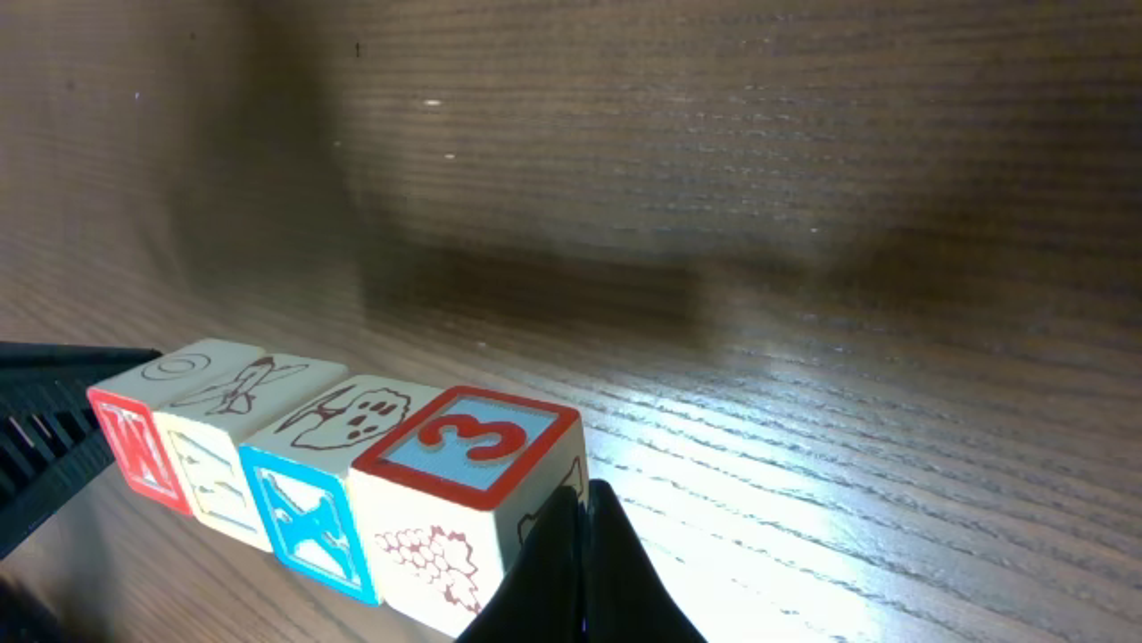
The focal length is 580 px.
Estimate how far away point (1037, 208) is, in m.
0.11
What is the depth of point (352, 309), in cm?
20.4
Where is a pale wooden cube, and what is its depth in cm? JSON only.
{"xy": [454, 481], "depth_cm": 9.2}
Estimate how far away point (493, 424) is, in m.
0.11
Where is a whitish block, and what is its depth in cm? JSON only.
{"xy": [298, 454], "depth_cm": 10.6}
